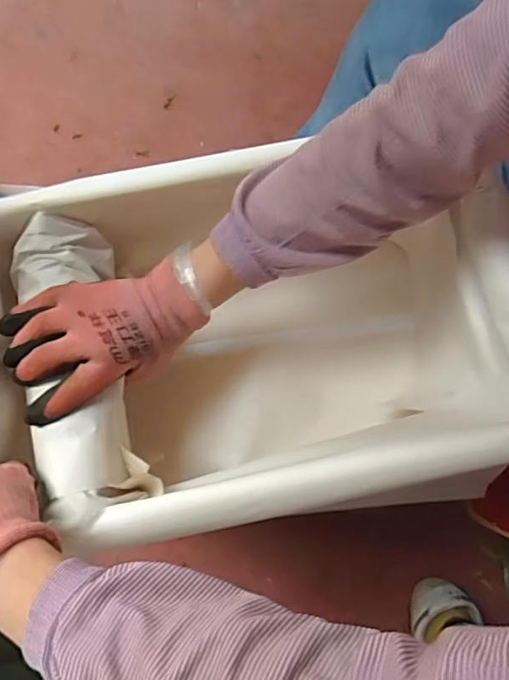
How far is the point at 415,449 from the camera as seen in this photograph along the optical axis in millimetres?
394

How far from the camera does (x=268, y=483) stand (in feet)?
1.291

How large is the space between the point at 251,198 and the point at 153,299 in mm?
117

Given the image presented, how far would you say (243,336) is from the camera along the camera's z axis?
1.959 feet

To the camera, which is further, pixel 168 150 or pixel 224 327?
pixel 168 150

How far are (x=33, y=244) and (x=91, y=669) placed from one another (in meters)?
0.332

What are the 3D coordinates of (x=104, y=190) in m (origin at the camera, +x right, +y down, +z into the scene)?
(-0.129, -0.128, 0.457)

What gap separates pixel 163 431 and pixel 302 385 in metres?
0.154

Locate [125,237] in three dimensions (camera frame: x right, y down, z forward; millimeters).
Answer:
(-127, -101, 525)

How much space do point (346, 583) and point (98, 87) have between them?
3.236 feet

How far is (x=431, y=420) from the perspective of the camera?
1.456ft

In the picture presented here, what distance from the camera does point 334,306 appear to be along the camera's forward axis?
0.608m

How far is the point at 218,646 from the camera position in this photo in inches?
10.59

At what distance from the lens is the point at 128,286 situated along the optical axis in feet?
1.501

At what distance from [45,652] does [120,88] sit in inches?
39.28

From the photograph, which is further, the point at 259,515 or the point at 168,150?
the point at 168,150

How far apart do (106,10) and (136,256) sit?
0.830 metres

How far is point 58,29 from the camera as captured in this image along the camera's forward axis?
1091 millimetres

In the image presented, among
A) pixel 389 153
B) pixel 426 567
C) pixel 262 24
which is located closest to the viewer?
pixel 389 153

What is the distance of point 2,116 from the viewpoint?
101.0cm

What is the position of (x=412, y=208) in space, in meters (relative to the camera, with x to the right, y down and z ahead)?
(0.115, -0.095, 0.390)

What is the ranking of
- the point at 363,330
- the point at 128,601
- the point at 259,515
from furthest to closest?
the point at 363,330, the point at 259,515, the point at 128,601

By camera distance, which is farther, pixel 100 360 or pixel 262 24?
pixel 262 24
